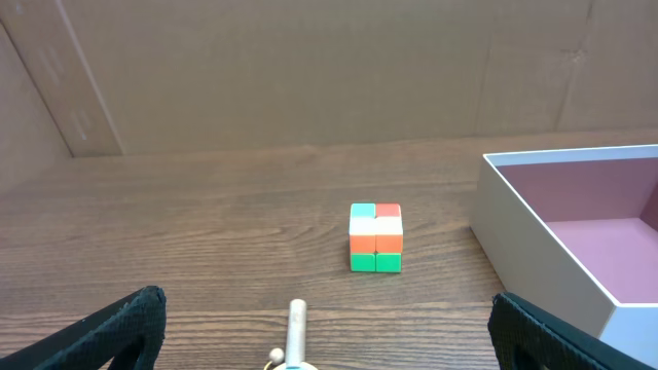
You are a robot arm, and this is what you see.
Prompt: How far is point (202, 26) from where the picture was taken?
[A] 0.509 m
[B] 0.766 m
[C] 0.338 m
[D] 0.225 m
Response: A

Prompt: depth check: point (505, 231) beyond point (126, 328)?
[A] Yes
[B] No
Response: A

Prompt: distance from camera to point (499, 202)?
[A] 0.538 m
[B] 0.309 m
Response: B

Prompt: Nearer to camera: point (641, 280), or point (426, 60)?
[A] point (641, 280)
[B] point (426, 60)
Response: A

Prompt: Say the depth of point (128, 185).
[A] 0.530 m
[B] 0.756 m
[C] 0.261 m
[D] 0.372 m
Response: A

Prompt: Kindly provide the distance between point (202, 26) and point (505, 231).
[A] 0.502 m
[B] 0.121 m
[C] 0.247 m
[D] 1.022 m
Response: A

